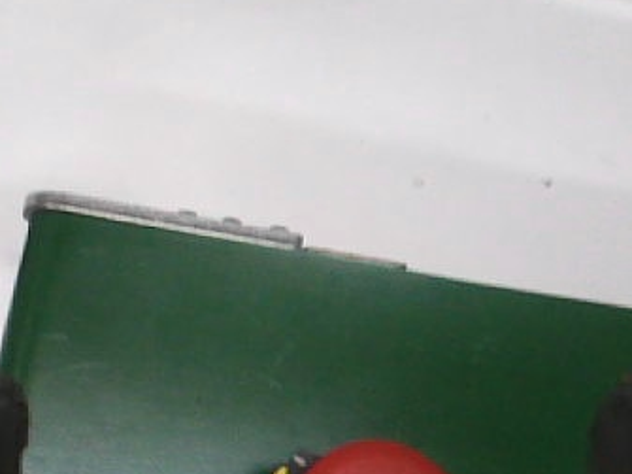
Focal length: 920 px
Query: Estimate the distance from the camera to the surface at [383, 189].
Result: 358 mm.
Query: Tell me how far into the scene the surface at [27, 125] sits, measured from the camera.
Result: 341 mm.
Query: Work out how far the surface at [216, 363] is from the surface at [246, 12].
Result: 172 mm.
Query: Find the depth of the surface at [216, 363].
Result: 256 mm.
Query: Find the distance between the surface at [448, 314] and the camera.
Result: 272 mm.
Query: Roughly how far is the surface at [580, 304] from the surface at [27, 125] in the actual scene?
Result: 205 mm.
